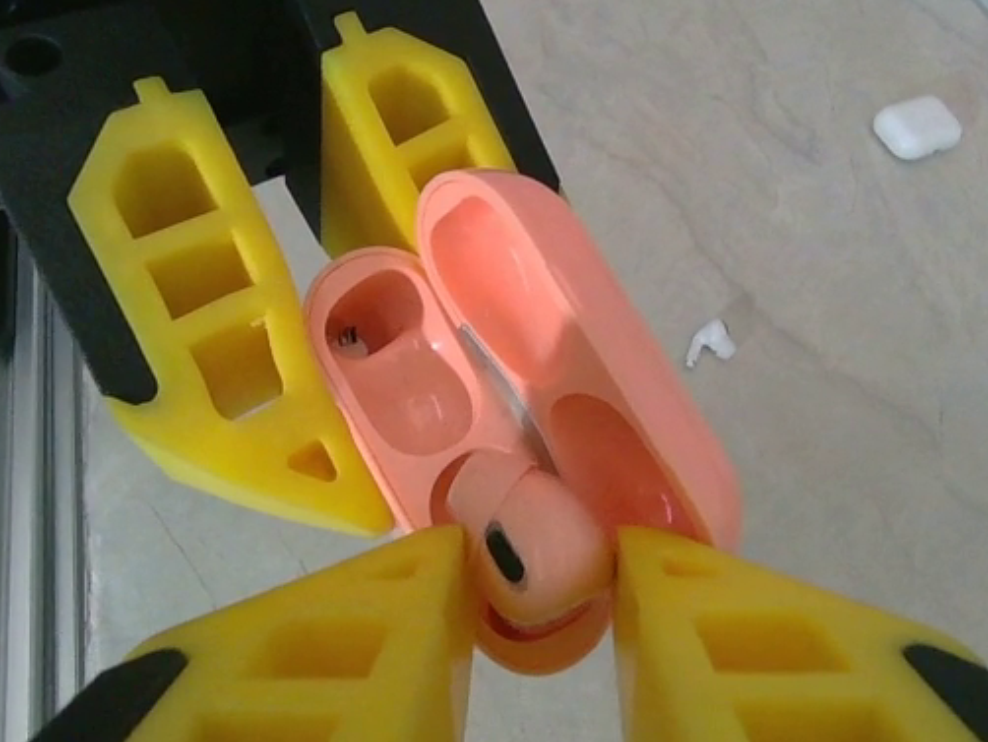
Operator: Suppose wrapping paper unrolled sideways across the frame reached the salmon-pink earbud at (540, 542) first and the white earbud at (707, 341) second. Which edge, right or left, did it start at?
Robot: left
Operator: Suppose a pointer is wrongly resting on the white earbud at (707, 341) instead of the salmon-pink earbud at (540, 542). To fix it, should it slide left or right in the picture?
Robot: left
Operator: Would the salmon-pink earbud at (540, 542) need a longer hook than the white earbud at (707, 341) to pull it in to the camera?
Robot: no
